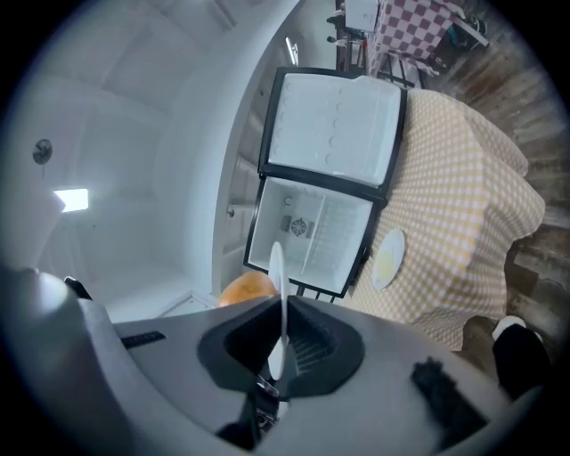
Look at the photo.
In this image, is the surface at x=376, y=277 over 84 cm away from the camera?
No
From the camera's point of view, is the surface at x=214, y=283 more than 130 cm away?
Yes
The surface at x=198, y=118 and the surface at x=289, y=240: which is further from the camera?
The surface at x=198, y=118
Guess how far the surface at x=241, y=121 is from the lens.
~141 cm
